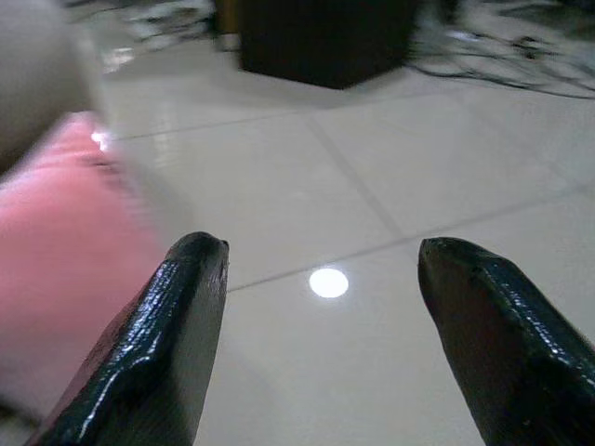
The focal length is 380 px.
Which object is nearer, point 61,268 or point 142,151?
point 61,268

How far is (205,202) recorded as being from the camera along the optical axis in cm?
80.2

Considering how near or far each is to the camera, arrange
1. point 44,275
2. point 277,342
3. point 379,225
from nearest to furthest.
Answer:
point 44,275, point 277,342, point 379,225

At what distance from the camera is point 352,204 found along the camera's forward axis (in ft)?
2.692

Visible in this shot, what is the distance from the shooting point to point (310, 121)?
40.16 inches

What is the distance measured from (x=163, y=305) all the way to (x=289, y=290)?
61.1cm

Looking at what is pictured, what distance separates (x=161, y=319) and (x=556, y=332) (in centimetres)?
6.3

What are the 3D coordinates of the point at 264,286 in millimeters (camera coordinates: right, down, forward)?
(-59, 117, 666)

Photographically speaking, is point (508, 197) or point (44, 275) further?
point (508, 197)

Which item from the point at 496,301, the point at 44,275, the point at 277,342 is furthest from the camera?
the point at 277,342

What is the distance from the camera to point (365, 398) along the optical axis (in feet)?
1.777

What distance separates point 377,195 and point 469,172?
24.9 cm

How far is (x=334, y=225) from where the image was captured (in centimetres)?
78.1

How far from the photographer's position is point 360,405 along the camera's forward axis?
53.4cm

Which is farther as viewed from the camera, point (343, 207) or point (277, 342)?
point (343, 207)

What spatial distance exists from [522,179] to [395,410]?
650 millimetres

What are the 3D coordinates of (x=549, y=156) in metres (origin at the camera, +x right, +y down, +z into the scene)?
(0.645, -0.162, 0.970)

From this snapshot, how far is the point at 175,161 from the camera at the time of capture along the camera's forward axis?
0.875m

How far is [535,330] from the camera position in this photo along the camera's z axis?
0.061 meters

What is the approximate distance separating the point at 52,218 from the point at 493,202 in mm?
829

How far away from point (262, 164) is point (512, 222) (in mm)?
562

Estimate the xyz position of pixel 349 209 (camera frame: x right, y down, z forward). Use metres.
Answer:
(0.109, -0.022, 0.812)

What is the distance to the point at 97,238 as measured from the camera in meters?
0.359
